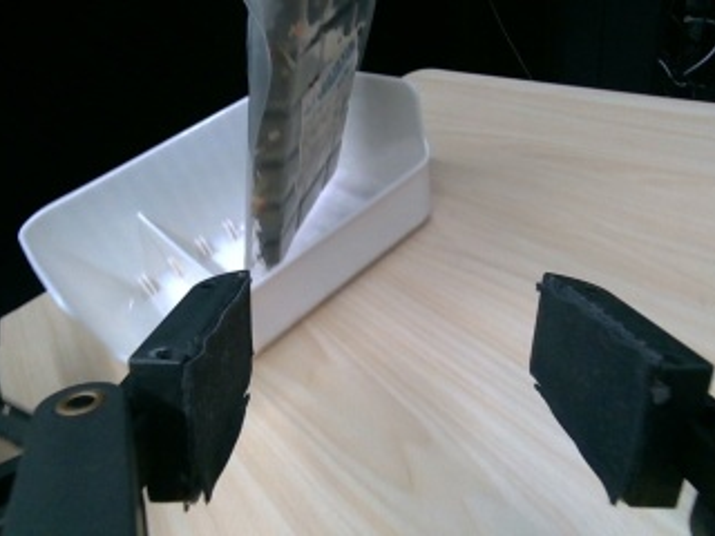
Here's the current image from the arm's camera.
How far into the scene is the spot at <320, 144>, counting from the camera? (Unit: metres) Looks like 0.289 m.
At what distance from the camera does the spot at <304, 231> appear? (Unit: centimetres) I'd estimate 37.2 cm.
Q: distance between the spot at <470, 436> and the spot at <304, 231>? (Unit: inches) ~8.2 in
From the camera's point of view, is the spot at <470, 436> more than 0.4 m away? no
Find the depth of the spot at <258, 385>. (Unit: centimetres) It's 26.8 cm away.
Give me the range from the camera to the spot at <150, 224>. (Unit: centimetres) The depth is 34.5 cm.
